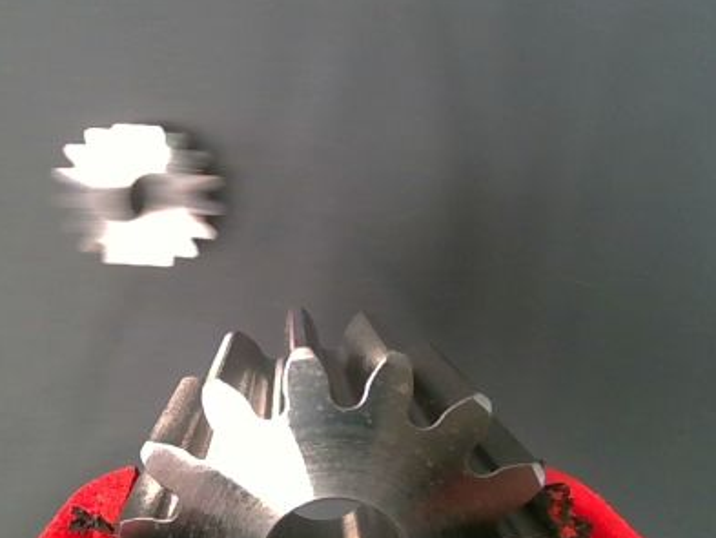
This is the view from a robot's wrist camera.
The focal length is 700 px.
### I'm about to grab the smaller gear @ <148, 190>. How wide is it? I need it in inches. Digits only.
1.7

